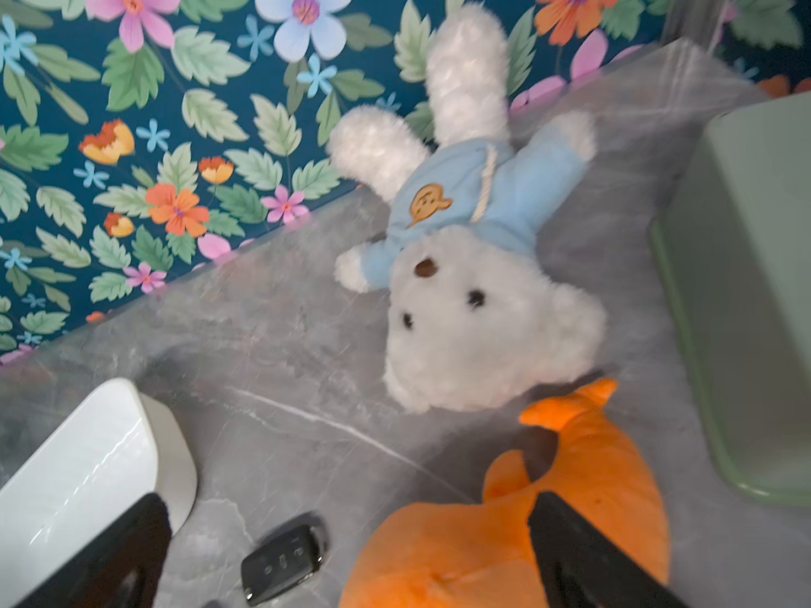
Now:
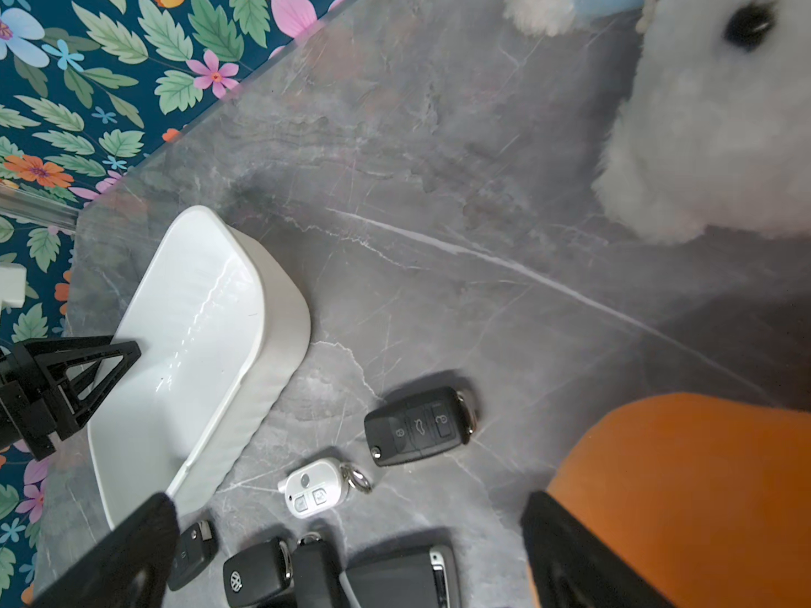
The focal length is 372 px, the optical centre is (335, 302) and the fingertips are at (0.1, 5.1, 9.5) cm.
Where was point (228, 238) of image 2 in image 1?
[139, 408]
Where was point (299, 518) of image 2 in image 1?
out of view
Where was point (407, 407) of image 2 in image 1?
[274, 545]
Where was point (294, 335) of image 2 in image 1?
[178, 497]
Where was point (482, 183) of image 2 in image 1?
[329, 373]
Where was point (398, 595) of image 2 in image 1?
out of view
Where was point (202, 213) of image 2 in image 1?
[122, 385]
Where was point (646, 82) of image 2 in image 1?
[389, 331]
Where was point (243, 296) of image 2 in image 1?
[138, 461]
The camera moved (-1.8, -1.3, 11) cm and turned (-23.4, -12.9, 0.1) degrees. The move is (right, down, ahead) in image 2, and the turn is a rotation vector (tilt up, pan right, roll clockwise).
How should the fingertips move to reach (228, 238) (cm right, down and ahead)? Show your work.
Match in image 1: (139, 408)
Lens distortion: small, but non-square pixels can throw off triangulation
Depth ≈ 25.5 cm
Right of the camera ≈ -7.3 cm
Down from the camera ≈ -4.1 cm
Offset = (right, down, depth) − fingertips = (-7.3, -4.1, 25.5) − (0.1, 5.1, 9.5) = (-7.4, -9.2, 16.0) cm
Between the fingers? no
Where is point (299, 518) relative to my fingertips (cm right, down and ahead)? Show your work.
Match in image 1: out of view, so can't triangulate
Depth ≈ 25.7 cm
Right of the camera ≈ -2.5 cm
Down from the camera ≈ 14.0 cm
Offset = (right, down, depth) − fingertips = (-2.5, 14.0, 25.7) − (0.1, 5.1, 9.5) = (-2.6, 8.9, 16.2) cm
Between the fingers? no
